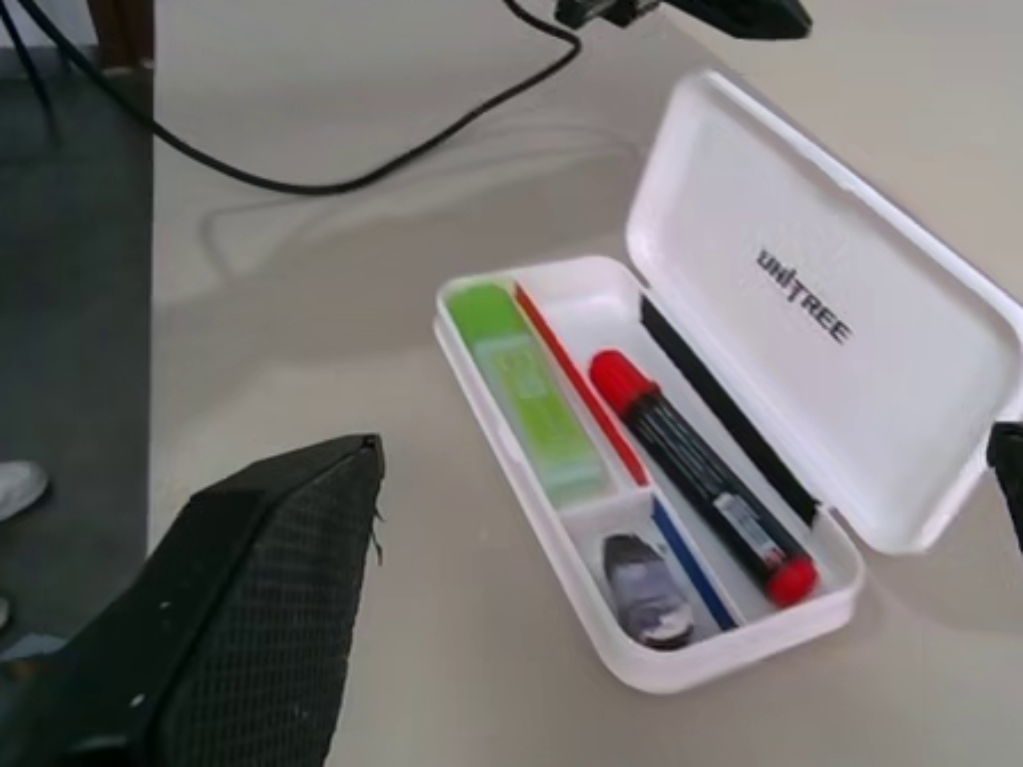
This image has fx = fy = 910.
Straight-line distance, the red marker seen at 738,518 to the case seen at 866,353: 6.9 cm.
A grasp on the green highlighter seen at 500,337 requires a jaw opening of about 2.3 cm.
